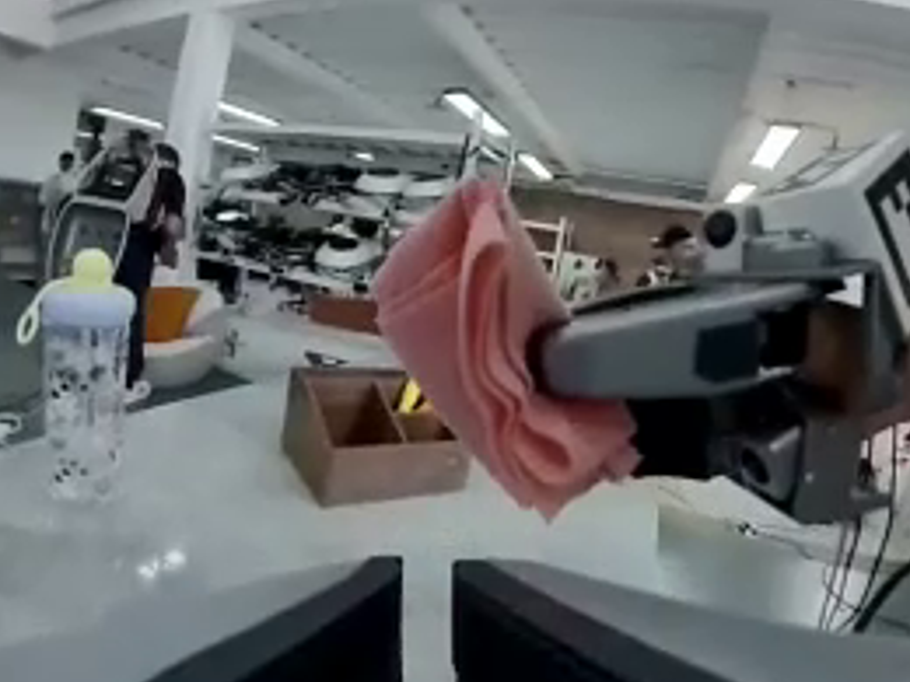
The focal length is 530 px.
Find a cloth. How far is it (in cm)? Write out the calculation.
Location: (488, 354)
Opposite edges: (420, 220), (575, 498)
Size in pixels = sqrt((575 - 420)^2 + (498 - 220)^2) = 318 px
Actual size ≈ 10.4 cm
Distance = focal length * actual size / size in pixels = 530 * 10.4 / 318 = 17.3 cm
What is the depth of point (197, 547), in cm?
42.9
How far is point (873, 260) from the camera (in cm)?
16.1
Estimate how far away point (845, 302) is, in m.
0.167
